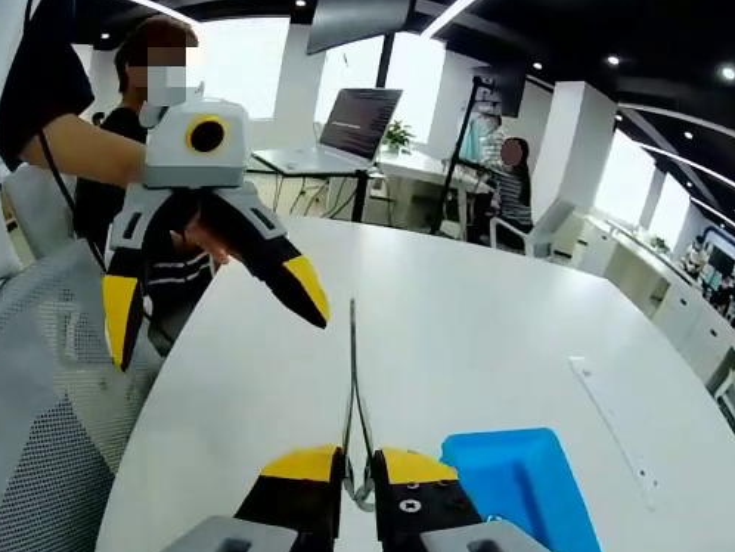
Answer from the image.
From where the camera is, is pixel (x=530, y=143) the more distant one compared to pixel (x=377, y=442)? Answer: yes
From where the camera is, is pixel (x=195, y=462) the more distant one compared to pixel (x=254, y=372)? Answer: no
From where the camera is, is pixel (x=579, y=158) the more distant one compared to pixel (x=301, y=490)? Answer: yes
